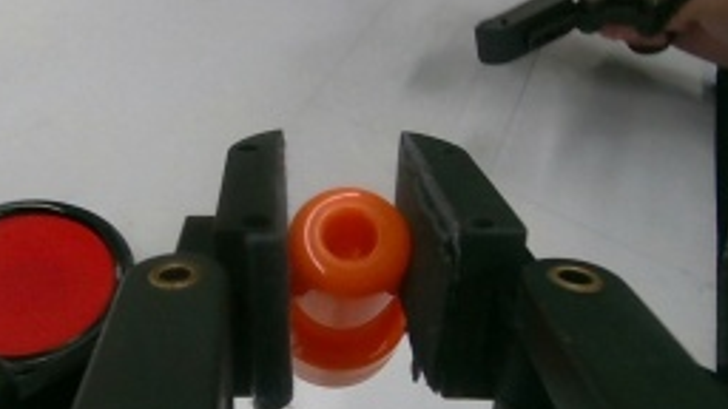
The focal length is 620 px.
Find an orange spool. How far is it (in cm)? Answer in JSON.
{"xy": [351, 240], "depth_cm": 10.5}
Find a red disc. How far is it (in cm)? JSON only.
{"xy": [24, 279], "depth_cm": 19.7}
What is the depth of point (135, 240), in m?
0.23
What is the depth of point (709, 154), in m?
0.33
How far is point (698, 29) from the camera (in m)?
0.29
